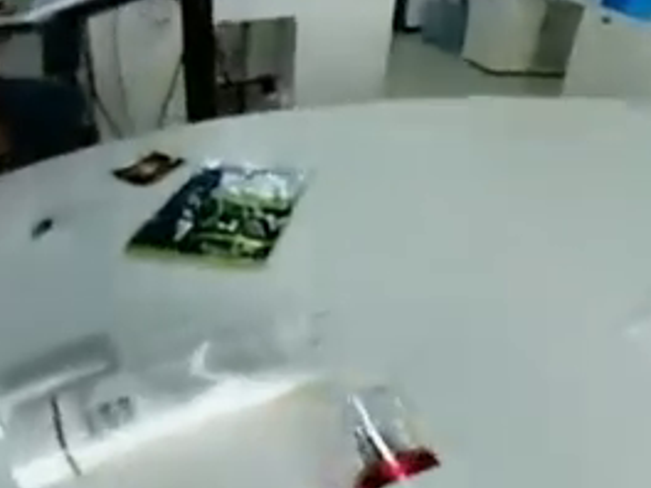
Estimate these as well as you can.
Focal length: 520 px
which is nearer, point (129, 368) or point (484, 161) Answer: point (129, 368)
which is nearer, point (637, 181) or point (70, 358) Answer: point (70, 358)
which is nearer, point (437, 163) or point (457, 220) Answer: point (457, 220)
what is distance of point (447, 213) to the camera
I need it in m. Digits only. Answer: 0.410
